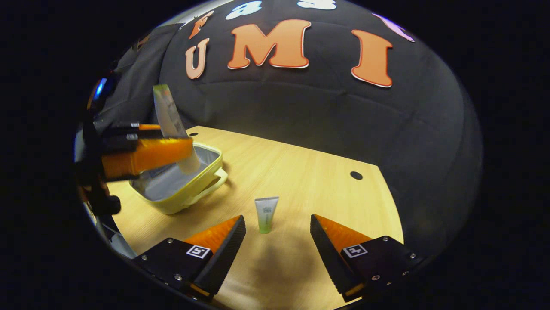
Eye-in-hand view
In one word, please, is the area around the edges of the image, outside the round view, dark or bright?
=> Dark
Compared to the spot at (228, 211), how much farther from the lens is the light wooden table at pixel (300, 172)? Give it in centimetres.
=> 16.5cm
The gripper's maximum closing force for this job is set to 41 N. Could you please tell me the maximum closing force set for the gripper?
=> 41 N
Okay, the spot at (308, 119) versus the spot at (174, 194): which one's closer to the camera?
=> the spot at (174, 194)
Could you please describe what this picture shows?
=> A fisheye view shows a gripper with black and orange fingers above a light wooden table holding a small tube and a pale yellow container, with another orange and black gripper on the left and large letters on a dark backdrop behind.
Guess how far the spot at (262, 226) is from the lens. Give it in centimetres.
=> 23.1cm
